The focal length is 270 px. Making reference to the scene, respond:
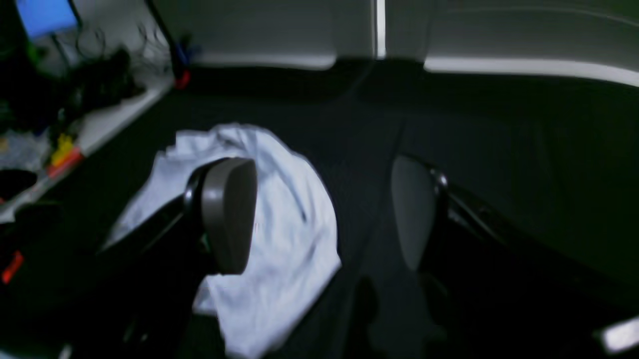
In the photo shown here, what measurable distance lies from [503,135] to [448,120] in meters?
0.09

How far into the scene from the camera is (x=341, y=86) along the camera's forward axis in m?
0.63

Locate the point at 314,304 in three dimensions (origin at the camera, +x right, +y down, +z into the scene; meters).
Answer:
(-0.007, 0.147, 0.321)

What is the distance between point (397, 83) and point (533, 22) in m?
0.28

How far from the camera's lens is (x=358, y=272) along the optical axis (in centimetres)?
33.9

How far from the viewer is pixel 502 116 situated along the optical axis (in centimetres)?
48.5

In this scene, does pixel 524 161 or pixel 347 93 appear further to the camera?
pixel 347 93

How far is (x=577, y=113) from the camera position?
0.47m

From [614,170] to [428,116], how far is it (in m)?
0.28

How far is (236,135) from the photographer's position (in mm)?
481

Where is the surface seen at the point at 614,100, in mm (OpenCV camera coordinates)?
(518, -140, 472)

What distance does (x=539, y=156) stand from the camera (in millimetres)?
418

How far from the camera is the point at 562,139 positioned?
17.10 inches

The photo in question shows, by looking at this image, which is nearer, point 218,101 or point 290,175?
point 290,175

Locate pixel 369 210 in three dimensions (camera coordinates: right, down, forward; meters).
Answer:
(0.071, 0.044, 0.394)

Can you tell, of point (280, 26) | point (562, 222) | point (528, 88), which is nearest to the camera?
point (562, 222)

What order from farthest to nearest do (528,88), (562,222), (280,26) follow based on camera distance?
(280,26) → (528,88) → (562,222)

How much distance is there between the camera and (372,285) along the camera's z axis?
32.6 centimetres

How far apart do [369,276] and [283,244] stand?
4.64 inches

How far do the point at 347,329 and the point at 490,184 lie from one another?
286mm

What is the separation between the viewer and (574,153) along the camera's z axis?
0.41 metres

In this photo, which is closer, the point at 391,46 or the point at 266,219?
the point at 266,219

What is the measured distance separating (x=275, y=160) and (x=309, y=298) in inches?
8.81
